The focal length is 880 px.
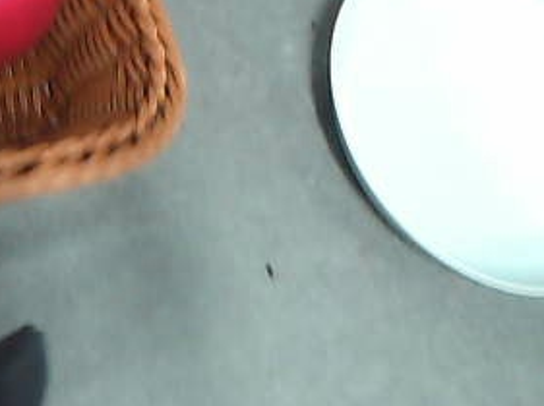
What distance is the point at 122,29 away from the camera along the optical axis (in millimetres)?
317

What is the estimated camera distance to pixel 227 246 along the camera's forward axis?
1.181ft

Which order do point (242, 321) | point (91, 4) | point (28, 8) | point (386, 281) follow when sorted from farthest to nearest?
point (386, 281) → point (242, 321) → point (91, 4) → point (28, 8)

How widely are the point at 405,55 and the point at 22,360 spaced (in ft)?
1.071

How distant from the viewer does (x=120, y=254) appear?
34.5cm

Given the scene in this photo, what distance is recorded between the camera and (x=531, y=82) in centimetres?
44.0

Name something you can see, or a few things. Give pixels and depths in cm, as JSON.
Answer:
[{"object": "plate", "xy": [498, 113], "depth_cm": 42.6}]

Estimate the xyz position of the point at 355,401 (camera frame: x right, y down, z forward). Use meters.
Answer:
(0.033, 0.079, 0.356)

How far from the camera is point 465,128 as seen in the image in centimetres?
41.6

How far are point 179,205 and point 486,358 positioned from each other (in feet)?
0.488

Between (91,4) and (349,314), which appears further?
(349,314)

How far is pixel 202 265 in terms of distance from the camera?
1.162 feet

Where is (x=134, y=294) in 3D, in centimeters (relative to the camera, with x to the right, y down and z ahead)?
(-5.2, 3.4, 34.2)

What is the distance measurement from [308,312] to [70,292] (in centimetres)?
9.4

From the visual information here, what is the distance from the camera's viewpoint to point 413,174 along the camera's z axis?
0.396 meters

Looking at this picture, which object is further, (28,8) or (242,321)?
(242,321)

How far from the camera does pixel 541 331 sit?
0.396m

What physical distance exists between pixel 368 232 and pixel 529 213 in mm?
85
